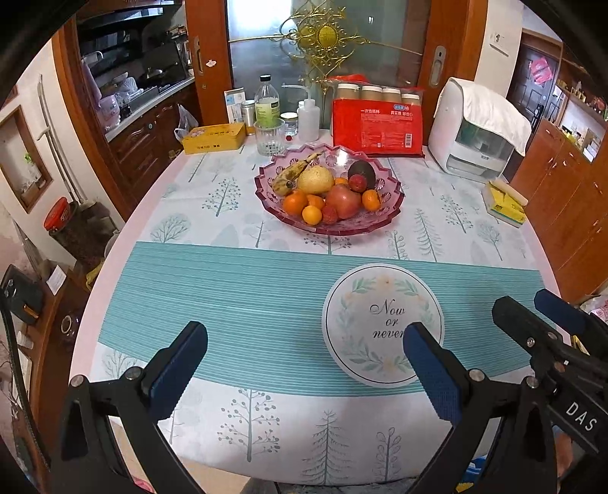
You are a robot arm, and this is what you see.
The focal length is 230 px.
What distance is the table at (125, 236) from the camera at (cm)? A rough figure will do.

42 centimeters

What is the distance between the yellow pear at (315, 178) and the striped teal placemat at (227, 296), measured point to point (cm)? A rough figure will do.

26 centimeters

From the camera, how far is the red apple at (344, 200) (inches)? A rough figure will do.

16 inches

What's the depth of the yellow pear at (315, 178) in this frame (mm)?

421 millimeters

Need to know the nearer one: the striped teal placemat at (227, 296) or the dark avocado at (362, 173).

the striped teal placemat

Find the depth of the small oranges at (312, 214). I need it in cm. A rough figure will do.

39 centimeters

